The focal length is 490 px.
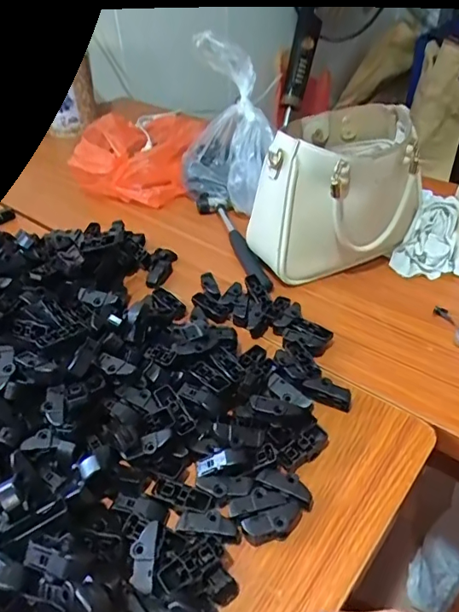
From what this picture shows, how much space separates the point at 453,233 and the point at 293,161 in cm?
24.0

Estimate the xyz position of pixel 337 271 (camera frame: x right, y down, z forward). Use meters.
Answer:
(0.136, -0.044, 0.619)

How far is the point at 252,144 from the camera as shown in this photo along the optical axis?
2.272ft

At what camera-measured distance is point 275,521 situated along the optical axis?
0.367 m

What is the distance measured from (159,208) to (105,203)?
0.313ft

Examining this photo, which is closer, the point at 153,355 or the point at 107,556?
the point at 107,556

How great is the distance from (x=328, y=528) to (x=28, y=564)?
214 mm

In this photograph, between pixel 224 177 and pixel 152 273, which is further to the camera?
pixel 224 177

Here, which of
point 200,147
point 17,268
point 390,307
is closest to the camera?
point 17,268

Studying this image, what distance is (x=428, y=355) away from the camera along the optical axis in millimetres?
513

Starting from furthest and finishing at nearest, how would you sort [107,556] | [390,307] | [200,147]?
[200,147], [390,307], [107,556]

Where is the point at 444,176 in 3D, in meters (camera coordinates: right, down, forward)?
(0.633, -0.382, 1.439)

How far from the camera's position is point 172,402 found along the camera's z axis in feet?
1.411

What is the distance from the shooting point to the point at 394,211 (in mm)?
592

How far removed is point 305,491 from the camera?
1.259ft

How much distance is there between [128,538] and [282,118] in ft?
4.561

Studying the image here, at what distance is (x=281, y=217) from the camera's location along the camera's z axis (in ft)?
1.860

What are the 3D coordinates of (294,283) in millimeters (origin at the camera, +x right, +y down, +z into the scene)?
(81, -28, 605)

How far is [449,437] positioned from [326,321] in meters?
0.176

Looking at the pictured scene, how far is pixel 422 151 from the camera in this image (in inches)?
54.05

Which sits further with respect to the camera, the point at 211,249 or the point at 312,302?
the point at 211,249

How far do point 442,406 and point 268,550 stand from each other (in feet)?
0.711

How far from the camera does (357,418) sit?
1.502ft
